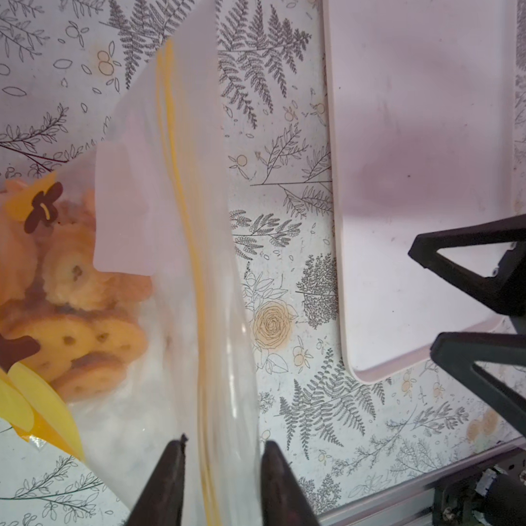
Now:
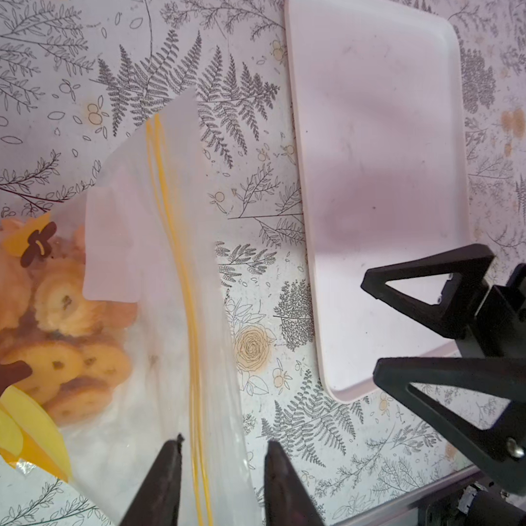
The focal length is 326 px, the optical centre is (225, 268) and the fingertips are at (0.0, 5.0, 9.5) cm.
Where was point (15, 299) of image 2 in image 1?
[21, 269]
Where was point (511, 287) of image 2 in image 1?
out of view
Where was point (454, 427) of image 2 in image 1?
[524, 412]
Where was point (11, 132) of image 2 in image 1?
[14, 82]
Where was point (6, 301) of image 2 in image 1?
[10, 270]
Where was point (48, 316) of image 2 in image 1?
[57, 288]
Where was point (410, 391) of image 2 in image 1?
[475, 370]
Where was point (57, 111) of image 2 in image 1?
[64, 58]
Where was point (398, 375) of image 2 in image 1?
[462, 352]
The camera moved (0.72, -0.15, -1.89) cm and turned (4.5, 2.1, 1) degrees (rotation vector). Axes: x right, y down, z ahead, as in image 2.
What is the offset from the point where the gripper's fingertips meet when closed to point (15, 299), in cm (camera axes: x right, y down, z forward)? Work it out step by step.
Match in image 1: (21, 269)
Lens distortion: small
Without the rotation = (21, 269) rotated by (-4.5, -2.1, -1) degrees = (3, 299)
Disparity in x = 3 − 15 = -12 px
Pixels from centre = 3 − 225 = -222 px
Depth = (focal length × move right − pixels from centre × move ahead) ÷ disparity = (326 × 0.72 − (-222) × (-1.89)) ÷ (-12) = (234.72 − 419.58) ÷ (-12) = -184.86 ÷ (-12) = 15.4 cm
Right of the camera = (x − centre x) × depth ÷ focal length = (15 − 225) × 15.4 ÷ 326 = -9.9 cm
Down from the camera = (y − centre y) × depth ÷ focal length = (299 − 268) × 15.4 ÷ 326 = 1.5 cm
From the fingertips = (right, down, depth) − fingertips = (-9.9, 1.5, 15.4) − (0.0, 5.0, 9.5) = (-9.9, -3.5, 5.9) cm
Between the fingers? no
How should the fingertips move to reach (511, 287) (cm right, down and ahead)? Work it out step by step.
Match in image 1: out of view, so can't triangulate
Depth by eye ≈ 20.2 cm
Right of the camera = (x − centre x) × depth ÷ focal length = (511 − 225) × 20.2 ÷ 326 = 17.7 cm
Down from the camera = (y − centre y) × depth ÷ focal length = (287 − 268) × 20.2 ÷ 326 = 1.2 cm
From the fingertips = (right, down, depth) − fingertips = (17.7, 1.2, 20.2) − (0.0, 5.0, 9.5) = (17.7, -3.8, 10.7) cm
Between the fingers? no
